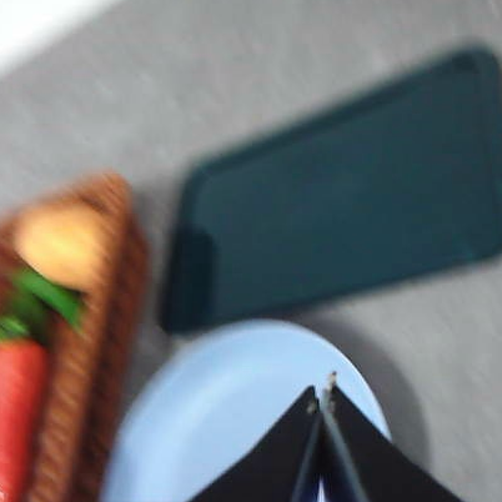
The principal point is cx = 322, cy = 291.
how far is the carrot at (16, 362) from the camera along each axis (x right, y down, z forward)? give three numbers in cm. -23.7, 5.5, 44.0
